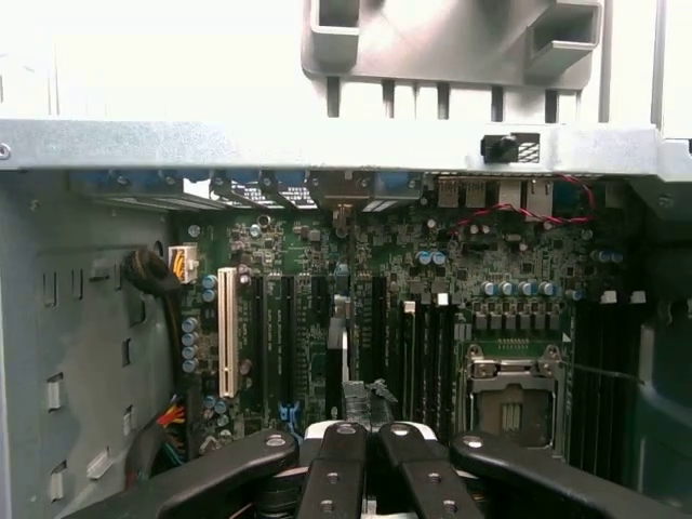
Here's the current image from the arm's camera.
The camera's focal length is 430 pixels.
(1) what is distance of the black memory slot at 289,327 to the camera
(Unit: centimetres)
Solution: 29.2 centimetres.
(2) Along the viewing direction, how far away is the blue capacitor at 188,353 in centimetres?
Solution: 28.6 centimetres.
